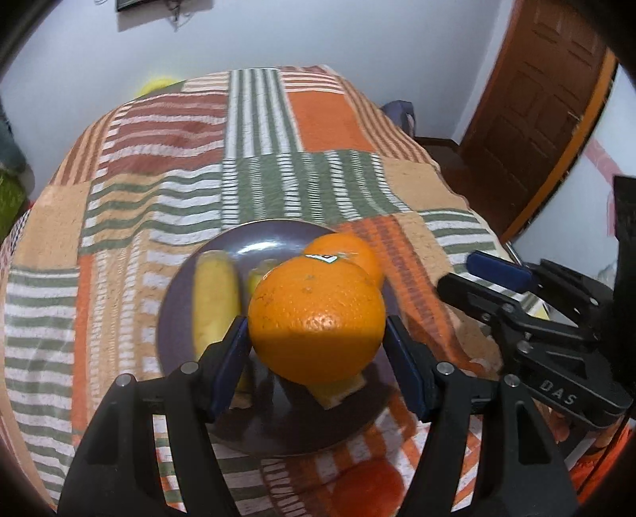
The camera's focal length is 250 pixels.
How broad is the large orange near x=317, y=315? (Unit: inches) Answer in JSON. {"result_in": 2.3}
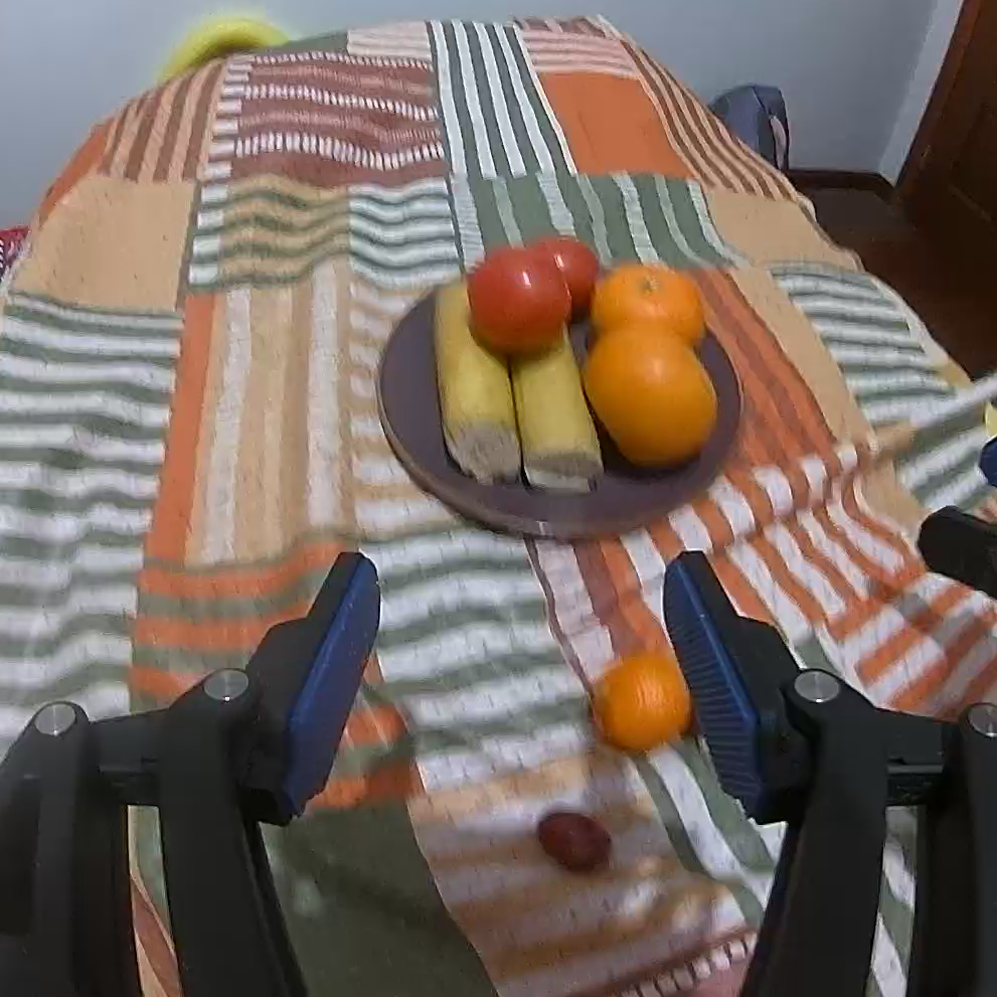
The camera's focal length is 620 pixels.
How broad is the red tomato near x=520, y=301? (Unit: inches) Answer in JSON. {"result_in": 1.9}
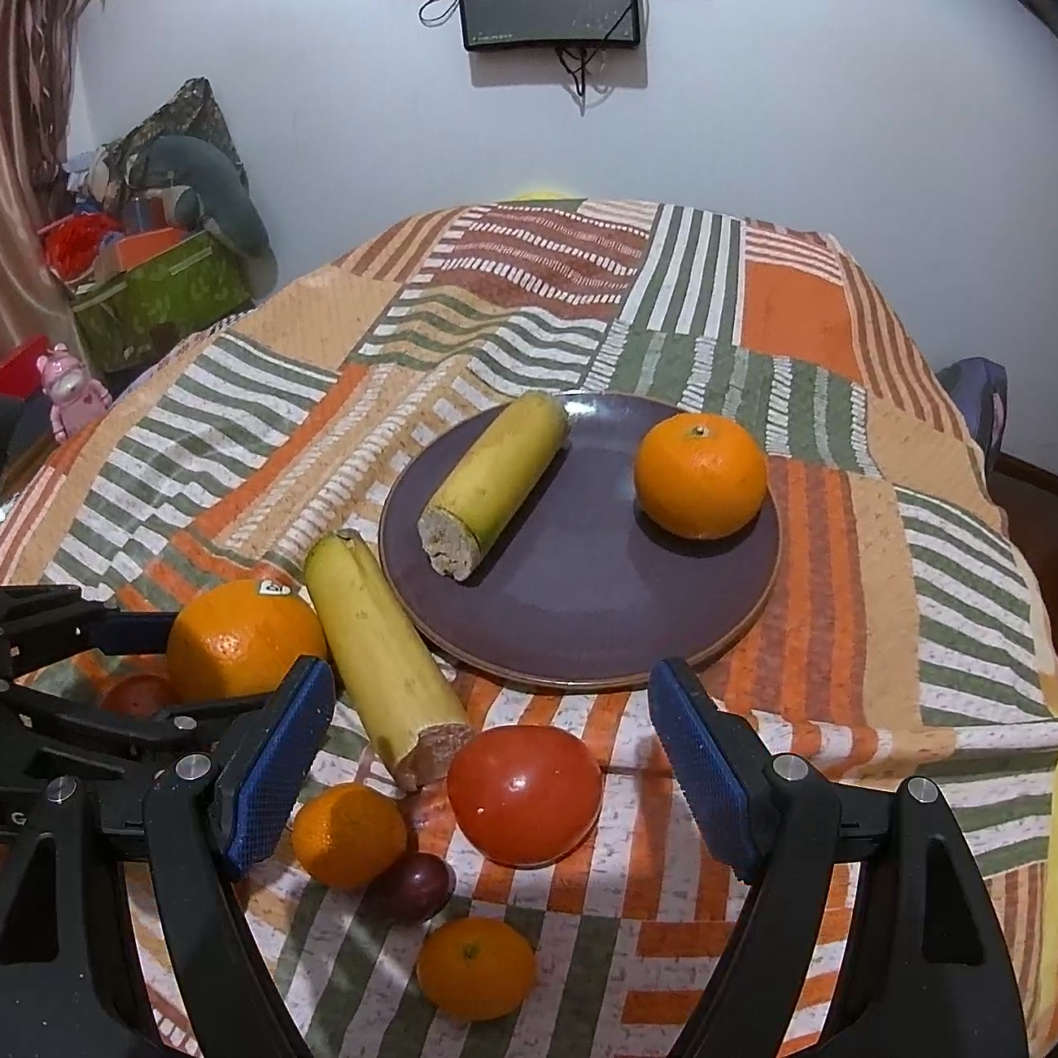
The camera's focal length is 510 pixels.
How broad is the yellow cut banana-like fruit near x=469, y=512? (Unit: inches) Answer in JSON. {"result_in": 1.4}
